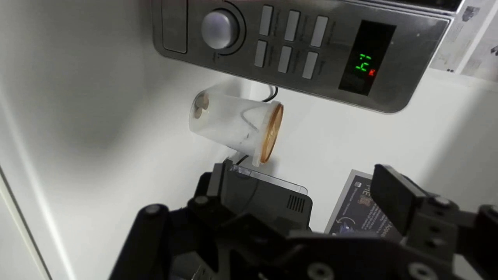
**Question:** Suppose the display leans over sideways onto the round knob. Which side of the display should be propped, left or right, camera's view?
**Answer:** Left.

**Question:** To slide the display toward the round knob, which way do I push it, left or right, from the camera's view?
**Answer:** Left.

